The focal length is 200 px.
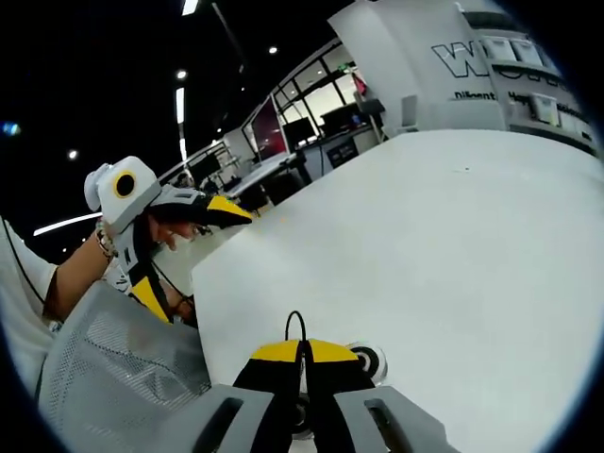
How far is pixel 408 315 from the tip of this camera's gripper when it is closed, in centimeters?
9.7

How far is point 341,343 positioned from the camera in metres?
0.166

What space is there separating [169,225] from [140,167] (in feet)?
0.278

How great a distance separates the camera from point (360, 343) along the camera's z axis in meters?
0.140

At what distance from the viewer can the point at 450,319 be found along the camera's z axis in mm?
129

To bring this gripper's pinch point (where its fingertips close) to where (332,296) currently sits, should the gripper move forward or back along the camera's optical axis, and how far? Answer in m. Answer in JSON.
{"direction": "forward", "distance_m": 0.095}

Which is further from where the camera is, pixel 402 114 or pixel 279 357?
pixel 402 114

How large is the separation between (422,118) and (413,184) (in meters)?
1.772

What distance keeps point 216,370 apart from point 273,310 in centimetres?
10.9

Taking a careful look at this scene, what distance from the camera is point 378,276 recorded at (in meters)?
0.214

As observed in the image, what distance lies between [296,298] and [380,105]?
2365 mm

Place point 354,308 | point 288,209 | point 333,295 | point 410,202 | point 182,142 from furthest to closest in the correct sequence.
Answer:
point 182,142 > point 288,209 > point 410,202 > point 333,295 > point 354,308

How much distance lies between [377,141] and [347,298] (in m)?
2.319

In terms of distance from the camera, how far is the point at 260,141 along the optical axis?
77.2 centimetres

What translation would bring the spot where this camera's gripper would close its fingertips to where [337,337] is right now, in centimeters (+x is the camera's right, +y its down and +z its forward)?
(2.8, 3.1, 4.7)

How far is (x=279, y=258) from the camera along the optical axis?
341 millimetres

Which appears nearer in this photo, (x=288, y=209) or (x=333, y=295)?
(x=333, y=295)

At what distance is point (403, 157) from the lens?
0.529 metres

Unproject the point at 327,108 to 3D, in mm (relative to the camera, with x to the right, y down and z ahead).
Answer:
(397, -2207, 2786)

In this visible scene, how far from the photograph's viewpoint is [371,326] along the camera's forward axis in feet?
0.547

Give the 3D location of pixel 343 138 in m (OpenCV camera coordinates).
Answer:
(0.409, -1.048, 1.831)

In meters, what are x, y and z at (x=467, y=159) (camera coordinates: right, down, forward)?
(0.407, -0.201, 0.342)

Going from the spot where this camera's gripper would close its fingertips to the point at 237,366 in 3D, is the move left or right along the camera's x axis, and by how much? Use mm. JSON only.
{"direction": "left", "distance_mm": 79}

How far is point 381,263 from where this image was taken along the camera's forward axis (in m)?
0.227

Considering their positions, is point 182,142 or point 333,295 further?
point 182,142

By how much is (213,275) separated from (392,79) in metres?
2.353

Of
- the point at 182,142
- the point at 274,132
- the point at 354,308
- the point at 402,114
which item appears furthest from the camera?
the point at 182,142
